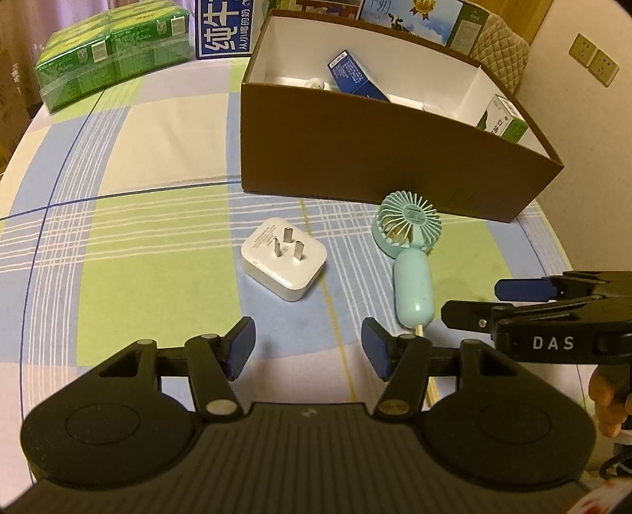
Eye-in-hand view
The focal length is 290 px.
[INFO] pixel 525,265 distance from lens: 29.6cm
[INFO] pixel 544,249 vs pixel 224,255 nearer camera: pixel 224,255
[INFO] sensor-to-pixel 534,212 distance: 35.4cm
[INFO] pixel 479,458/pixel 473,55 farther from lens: pixel 473,55
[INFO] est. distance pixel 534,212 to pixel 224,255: 43.7cm
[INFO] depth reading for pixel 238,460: 4.4cm
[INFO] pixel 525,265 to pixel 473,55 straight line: 62.4cm
